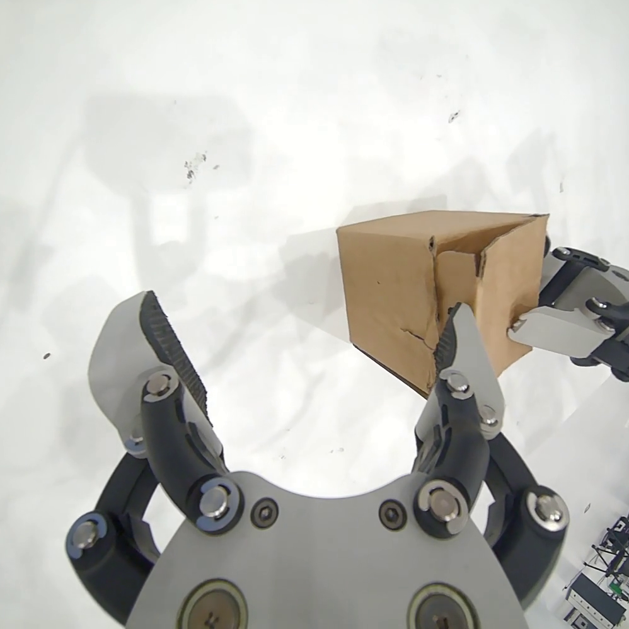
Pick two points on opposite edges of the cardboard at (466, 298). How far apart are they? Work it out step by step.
Real size ≈ 11.1 cm
Endpoints: (346, 313), (539, 289)
Size in pixels = sqrt((539 - 346)^2 + (313 - 289)^2) = 194 px
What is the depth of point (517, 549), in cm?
6.1
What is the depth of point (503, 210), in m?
0.252
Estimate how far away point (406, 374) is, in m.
0.170
